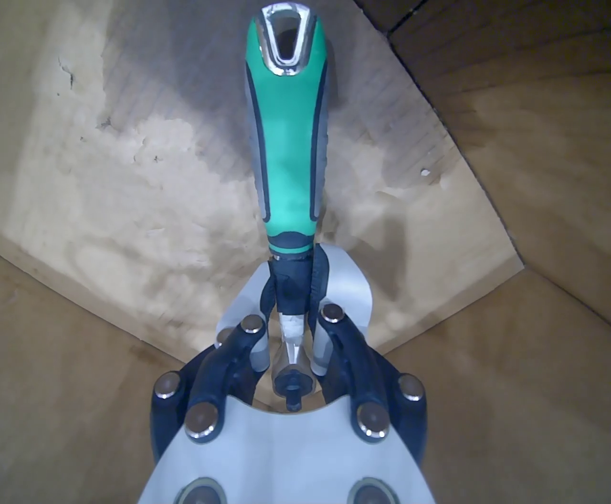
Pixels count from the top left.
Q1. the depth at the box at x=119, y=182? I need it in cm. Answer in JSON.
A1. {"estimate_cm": 10.6}

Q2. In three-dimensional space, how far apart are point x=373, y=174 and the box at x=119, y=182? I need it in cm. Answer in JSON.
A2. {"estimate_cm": 11.9}

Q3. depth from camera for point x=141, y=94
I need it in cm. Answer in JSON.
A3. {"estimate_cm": 8.9}

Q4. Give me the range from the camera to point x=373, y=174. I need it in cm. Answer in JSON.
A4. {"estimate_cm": 10.5}

